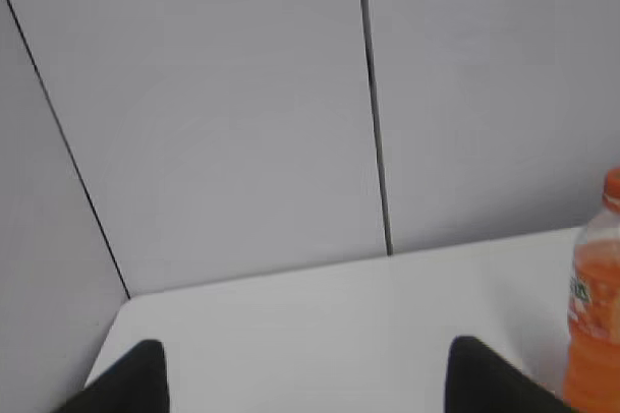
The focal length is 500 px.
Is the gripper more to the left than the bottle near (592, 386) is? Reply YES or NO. YES
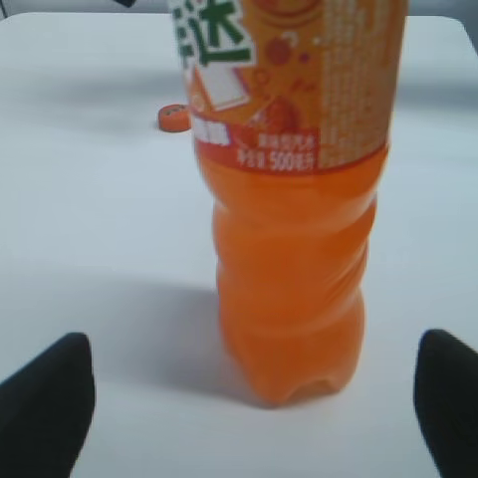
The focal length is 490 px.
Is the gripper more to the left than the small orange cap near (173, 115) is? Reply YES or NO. NO
